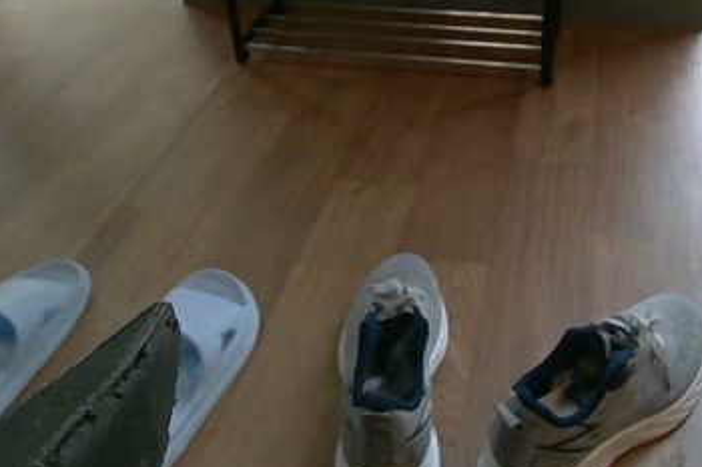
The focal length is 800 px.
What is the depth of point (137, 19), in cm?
143.8
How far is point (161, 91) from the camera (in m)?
1.214
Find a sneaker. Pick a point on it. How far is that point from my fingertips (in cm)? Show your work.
Where the fingertips would meet: at (508, 331), depth ~ 10.0 cm
Sneaker: at (620, 381), depth ~ 61.2 cm
Ahead = object depth - fingertip depth = 61.2 - 10.0 = 51.2 cm
Right of the fingertips ~ 12.7 cm
Down from the fingertips ~ 15.4 cm
Distance = sqrt(ahead**2 + right**2 + down**2) = sqrt(51.2**2 + 12.7**2 + 15.4**2) = 55.0 cm
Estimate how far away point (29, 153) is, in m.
1.075
